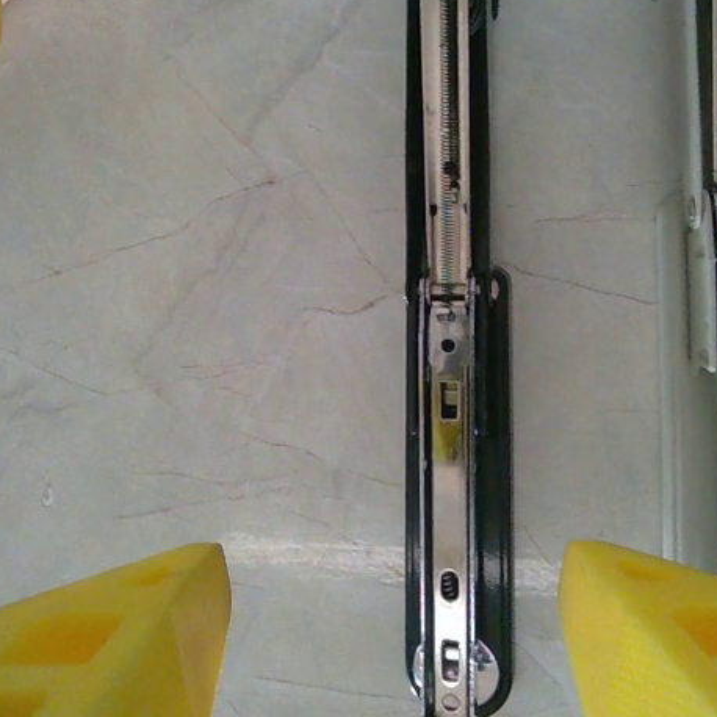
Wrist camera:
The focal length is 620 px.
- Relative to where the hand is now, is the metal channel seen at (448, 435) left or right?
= right
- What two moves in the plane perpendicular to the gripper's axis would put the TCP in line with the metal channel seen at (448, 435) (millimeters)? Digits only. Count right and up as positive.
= 17, -29
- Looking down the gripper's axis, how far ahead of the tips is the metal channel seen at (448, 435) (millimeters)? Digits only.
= 78
